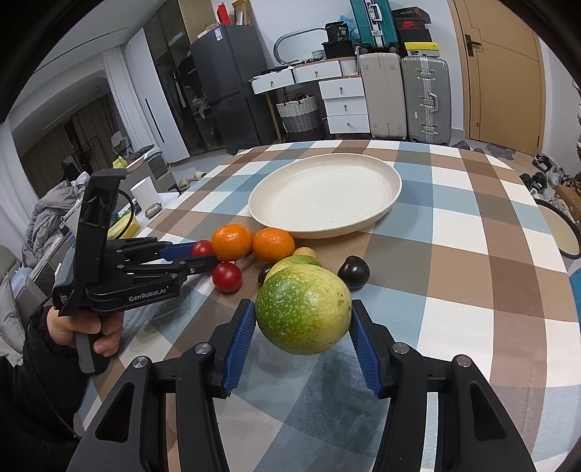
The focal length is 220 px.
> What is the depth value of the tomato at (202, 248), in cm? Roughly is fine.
23 cm
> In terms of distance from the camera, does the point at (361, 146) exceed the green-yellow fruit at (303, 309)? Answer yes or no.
Yes
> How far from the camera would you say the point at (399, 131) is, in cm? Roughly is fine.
154 cm
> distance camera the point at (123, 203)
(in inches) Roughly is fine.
42 in
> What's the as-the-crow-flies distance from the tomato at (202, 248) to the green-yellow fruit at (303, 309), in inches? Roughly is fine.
7 in
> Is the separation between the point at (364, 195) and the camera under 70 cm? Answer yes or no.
Yes
